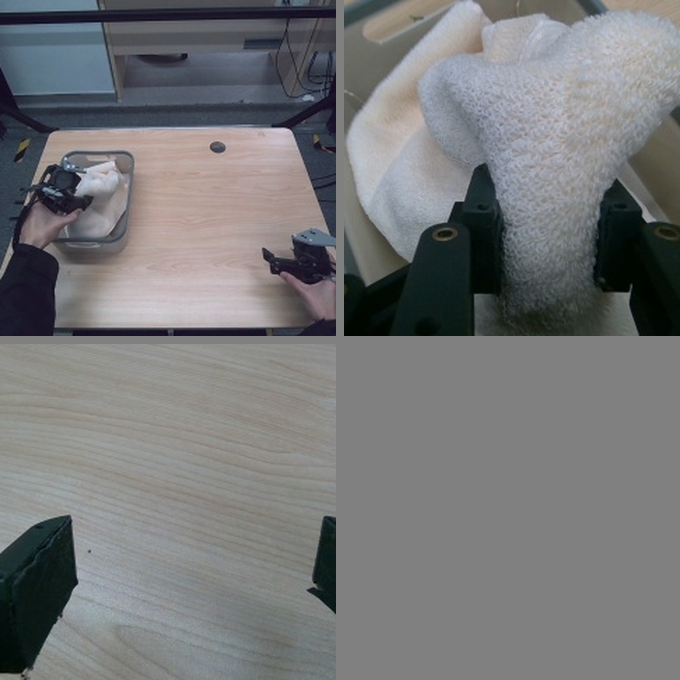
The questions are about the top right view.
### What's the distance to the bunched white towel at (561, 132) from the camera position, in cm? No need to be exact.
8 cm.

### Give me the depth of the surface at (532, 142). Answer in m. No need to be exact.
0.09 m.

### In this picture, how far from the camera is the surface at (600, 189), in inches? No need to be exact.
3 in.

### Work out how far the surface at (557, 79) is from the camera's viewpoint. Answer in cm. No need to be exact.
9 cm.

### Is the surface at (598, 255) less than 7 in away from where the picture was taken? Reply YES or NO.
YES.

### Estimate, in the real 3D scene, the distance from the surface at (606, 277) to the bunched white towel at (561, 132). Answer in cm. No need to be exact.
4 cm.

